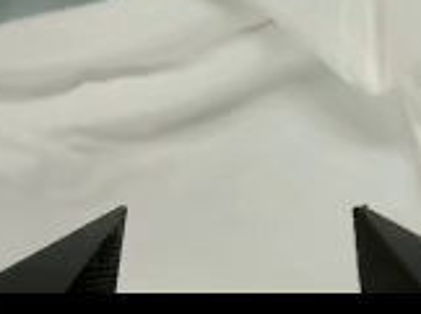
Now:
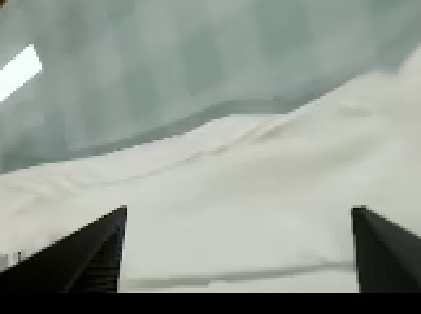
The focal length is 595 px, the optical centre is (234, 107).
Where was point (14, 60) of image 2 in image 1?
out of view
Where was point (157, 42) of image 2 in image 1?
out of view
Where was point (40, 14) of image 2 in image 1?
out of view
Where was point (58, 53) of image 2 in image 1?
out of view
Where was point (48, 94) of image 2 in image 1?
out of view
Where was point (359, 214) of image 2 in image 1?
on the gripper
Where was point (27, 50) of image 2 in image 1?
out of view
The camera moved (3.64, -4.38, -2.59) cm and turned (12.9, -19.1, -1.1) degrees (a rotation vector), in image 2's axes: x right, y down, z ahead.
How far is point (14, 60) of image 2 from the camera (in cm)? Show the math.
In image 1: out of view, so can't triangulate
Depth by eye ≈ 63.5 cm
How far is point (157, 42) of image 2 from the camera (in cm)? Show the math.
In image 1: out of view, so can't triangulate
Depth by eye ≈ 43.8 cm
